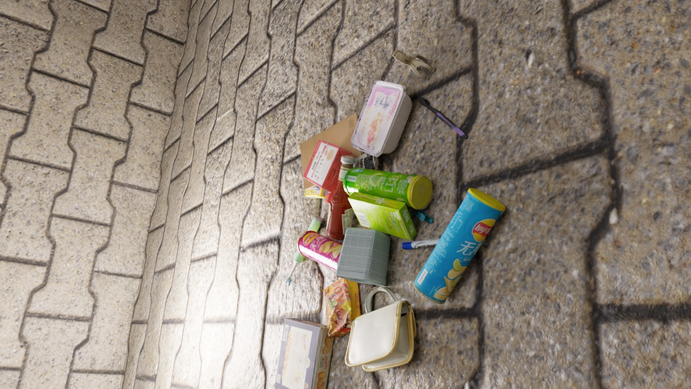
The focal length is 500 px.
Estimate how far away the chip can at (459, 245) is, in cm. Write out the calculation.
Edge pixels: (489, 195), (424, 296)
True size across the view: about 21.8 cm
Apparent size = sqrt((489 - 424)^2 + (296 - 195)^2) = 120 px
Distance from the camera = focal length * true size / apparent size = 500 * 21.8 / 120 = 90.8 cm
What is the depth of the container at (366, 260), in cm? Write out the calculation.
Edge pixels: (368, 229), (360, 283)
True size across the view: about 12.0 cm
Apparent size = sqrt((368 - 360)^2 + (283 - 229)^2) = 55 px
Distance from the camera = focal length * true size / apparent size = 500 * 12.0 / 55 = 109.1 cm
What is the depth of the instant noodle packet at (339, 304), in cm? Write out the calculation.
Edge pixels: (339, 278), (345, 334)
True size across the view: about 13.2 cm
Apparent size = sqrt((345 - 339)^2 + (334 - 278)^2) = 56 px
Distance from the camera = focal length * true size / apparent size = 500 * 13.2 / 56 = 117.9 cm
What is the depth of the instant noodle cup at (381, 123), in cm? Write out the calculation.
Edge pixels: (396, 83), (368, 154)
True size across the view: about 18.0 cm
Apparent size = sqrt((396 - 368)^2 + (154 - 83)^2) = 76 px
Distance from the camera = focal length * true size / apparent size = 500 * 18.0 / 76 = 118.4 cm
